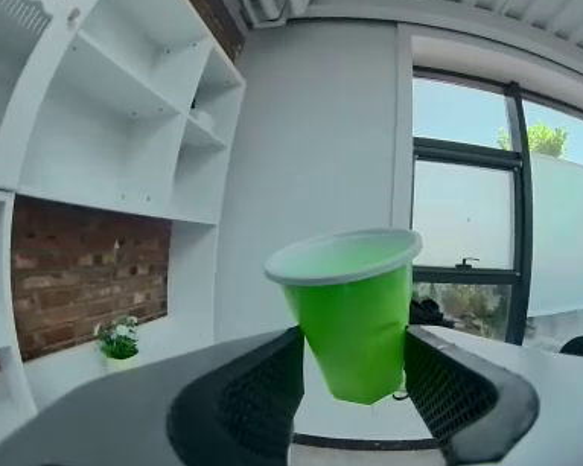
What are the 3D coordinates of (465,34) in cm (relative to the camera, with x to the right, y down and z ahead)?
(108.2, -139.2, 94.3)

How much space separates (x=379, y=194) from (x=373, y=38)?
1.08m

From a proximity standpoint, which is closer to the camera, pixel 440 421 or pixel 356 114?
pixel 440 421

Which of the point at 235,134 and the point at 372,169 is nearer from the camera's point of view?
the point at 372,169

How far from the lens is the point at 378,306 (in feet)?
0.27

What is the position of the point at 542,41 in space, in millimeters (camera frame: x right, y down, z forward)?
(1640, -1388, 660)

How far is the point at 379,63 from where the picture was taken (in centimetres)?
113.0

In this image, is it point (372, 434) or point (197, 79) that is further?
point (372, 434)

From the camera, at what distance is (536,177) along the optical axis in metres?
1.04

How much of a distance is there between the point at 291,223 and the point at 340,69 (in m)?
0.98

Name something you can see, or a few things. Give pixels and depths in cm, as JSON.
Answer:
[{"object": "bright green plastic cup", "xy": [355, 309], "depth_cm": 8.2}]

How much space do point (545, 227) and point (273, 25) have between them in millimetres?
2395

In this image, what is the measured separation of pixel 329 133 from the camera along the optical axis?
3.927 ft

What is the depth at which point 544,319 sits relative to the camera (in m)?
1.02

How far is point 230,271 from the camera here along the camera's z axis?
4.367ft

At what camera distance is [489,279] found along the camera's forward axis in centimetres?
115.1

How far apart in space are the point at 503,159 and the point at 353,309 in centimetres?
182.8

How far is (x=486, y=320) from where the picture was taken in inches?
47.21
